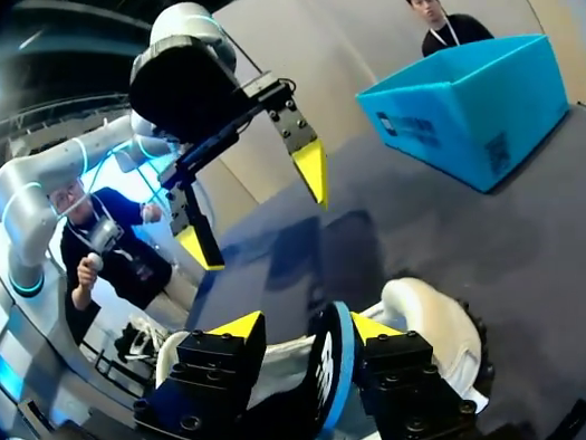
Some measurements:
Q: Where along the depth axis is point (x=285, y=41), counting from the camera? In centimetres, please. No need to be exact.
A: 123 cm.
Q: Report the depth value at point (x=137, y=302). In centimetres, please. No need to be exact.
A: 104 cm.
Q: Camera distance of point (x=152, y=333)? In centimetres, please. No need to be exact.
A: 177 cm.
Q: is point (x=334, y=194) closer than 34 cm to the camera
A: No.
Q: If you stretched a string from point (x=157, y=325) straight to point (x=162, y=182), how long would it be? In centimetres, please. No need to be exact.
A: 237 cm.
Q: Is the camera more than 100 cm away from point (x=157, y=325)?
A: Yes.
